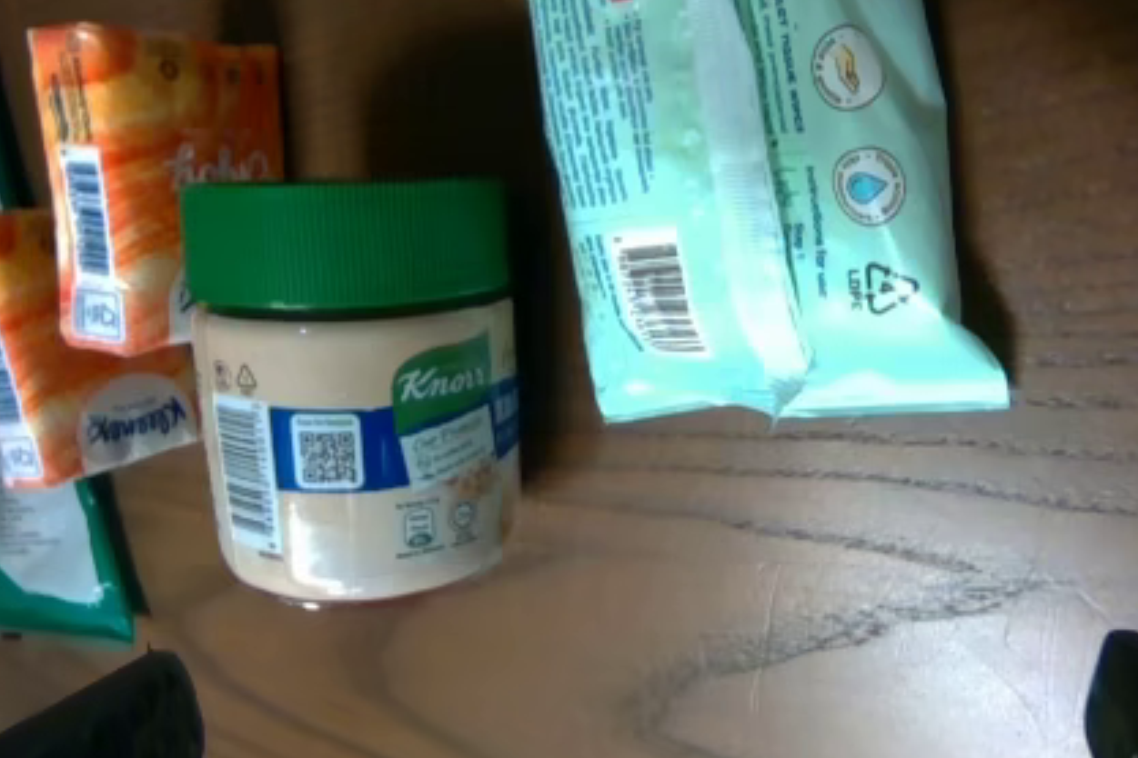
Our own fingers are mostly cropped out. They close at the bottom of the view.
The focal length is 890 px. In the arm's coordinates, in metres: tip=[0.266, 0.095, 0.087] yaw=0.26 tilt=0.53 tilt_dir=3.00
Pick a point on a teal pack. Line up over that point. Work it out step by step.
Teal pack: pixel (746, 113)
Spot straight below the gripper: (860, 468)
Gap right in the image ≈ -0.017 m
Gap up in the image ≈ 0.069 m
Image right, in the arm's axes = (cos(yaw), sin(yaw)) = (cos(0.26), sin(0.26)) = (0.966, 0.257)
Image up, in the arm's axes = (-sin(yaw), cos(yaw)) = (-0.257, 0.966)
Move = gap right * image right + gap up * image up = -0.017 * (0.966, 0.257) + 0.069 * (-0.257, 0.966) = (-0.034, 0.062) m
New position = tip + move = (0.266, 0.095) + (-0.034, 0.062) = (0.232, 0.157) m
Distance to move = sqrt((-0.034)^2 + 0.062^2) = 0.071 m
Lined up before the move (within 0.02 m)? 0.071 >= 0.02, so no
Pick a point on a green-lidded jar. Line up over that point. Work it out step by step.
Green-lidded jar: pixel (350, 276)
Spot straight below the gripper: (860, 468)
Gap right in the image ≈ -0.079 m
Gap up in the image ≈ 0.040 m
Image right, in the arm's axes = (cos(yaw), sin(yaw)) = (cos(0.26), sin(0.26)) = (0.966, 0.257)
Image up, in the arm's axes = (-sin(yaw), cos(yaw)) = (-0.257, 0.966)
Move = gap right * image right + gap up * image up = -0.079 * (0.966, 0.257) + 0.040 * (-0.257, 0.966) = (-0.087, 0.018) m
New position = tip + move = (0.266, 0.095) + (-0.087, 0.018) = (0.179, 0.113) m
Distance to move = sqrt((-0.087)^2 + 0.018^2) = 0.089 m
Lined up before the move (within 0.02 m)? 0.089 >= 0.02, so no
